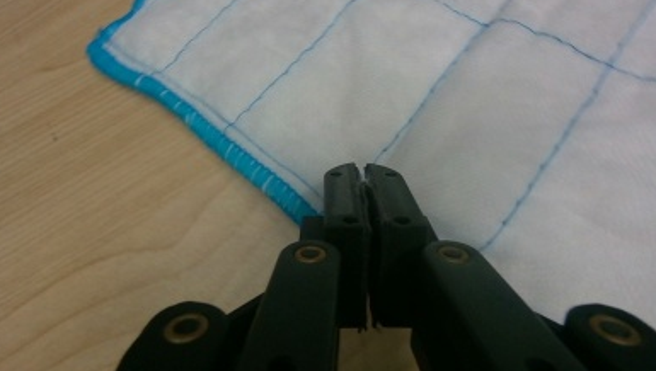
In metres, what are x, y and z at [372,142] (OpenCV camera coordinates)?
(0.015, -0.014, 0.122)

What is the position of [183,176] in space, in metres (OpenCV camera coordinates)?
(-0.051, -0.003, 0.129)

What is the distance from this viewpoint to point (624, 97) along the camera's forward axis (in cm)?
11.4

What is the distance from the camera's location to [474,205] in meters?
0.11

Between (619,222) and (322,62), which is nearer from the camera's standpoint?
(619,222)

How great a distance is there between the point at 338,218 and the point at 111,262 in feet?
0.29

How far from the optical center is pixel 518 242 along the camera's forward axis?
0.10 metres

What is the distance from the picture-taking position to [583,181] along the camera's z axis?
0.349ft

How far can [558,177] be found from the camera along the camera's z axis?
0.11m

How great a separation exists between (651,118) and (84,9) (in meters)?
0.23

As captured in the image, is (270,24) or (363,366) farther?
(270,24)

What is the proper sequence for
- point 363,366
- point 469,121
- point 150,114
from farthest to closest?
1. point 150,114
2. point 469,121
3. point 363,366

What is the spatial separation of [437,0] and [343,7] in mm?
36

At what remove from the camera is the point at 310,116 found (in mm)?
129

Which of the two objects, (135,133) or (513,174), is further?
(135,133)

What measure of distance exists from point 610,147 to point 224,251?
0.12m

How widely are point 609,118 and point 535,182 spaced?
0.104ft

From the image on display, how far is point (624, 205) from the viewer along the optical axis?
0.10 metres

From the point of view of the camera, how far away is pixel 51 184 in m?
0.14

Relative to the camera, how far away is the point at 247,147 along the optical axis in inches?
5.07

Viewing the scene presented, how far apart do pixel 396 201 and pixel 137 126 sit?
0.11 metres

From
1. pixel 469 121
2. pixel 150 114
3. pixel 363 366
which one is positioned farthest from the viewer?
pixel 150 114

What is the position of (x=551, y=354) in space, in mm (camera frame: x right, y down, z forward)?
(29, 22, 48)
